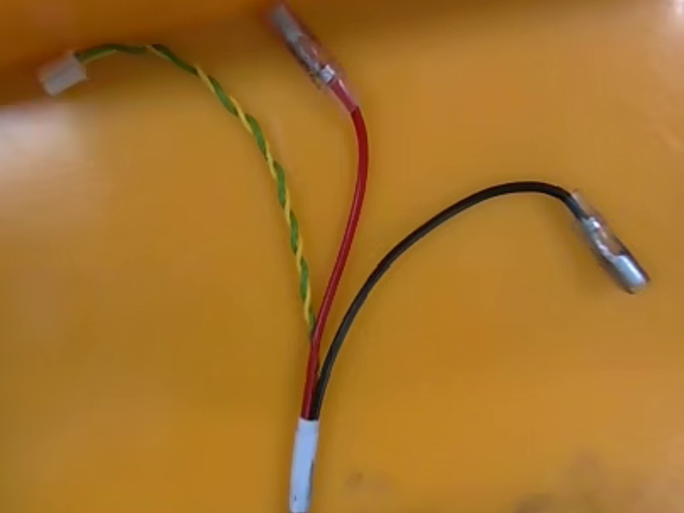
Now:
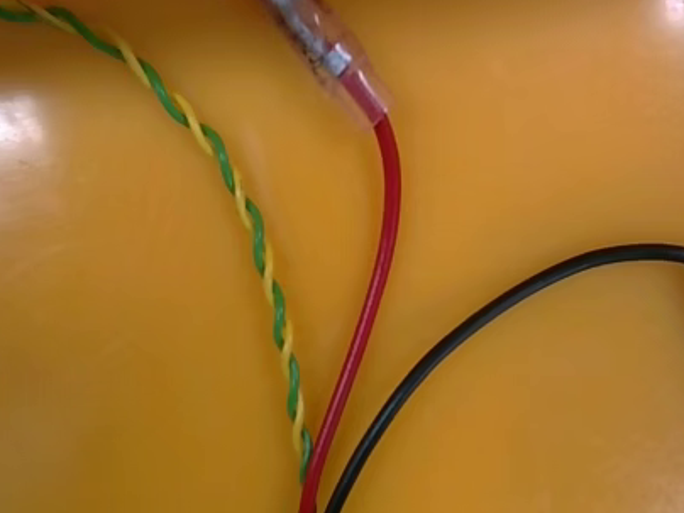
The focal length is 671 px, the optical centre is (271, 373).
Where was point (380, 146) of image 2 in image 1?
[354, 125]
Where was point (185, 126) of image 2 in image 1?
[235, 115]
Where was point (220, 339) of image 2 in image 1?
[258, 249]
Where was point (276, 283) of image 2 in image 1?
[292, 212]
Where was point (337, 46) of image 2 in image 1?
[327, 66]
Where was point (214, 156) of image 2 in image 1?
[253, 134]
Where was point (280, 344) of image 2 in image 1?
[294, 250]
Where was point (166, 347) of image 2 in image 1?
[224, 255]
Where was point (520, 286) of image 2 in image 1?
[445, 212]
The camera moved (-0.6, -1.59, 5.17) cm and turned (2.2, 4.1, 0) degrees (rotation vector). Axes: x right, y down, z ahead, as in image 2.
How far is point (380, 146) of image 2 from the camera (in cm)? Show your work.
In image 1: (354, 125)
Lens distortion: small
With the camera's turn undone = (354, 125) rotated by (-2.2, -4.1, 0) degrees = (305, 155)
Disparity in x = 305 − 380 = -75 px
Pixels from centre = 305 − 271 = 34 px
Depth = (focal length × move right − pixels from centre × move ahead) / disparity = (671 × (-0.6) − 34 × 5.17) / (-75) = (-402.6 − 175.78) / (-75) = -578.38 / (-75) = 7.7 cm
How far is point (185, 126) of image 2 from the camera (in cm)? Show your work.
In image 1: (235, 115)
Lens distortion: small
With the camera's turn undone = (235, 115) rotated by (-2.2, -4.1, 0) degrees = (187, 143)
Disparity in y = 143 − 126 = 17 px
Pixels from centre = 143 − 373 = -230 px
Depth = (focal length × move down − pixels from centre × move ahead) / disparity = (671 × (-1.59) − (-230) × 5.17) / 17 = (-1066.89 − (-1189.1)) / 17 = 122.21 / 17 = 7.2 cm
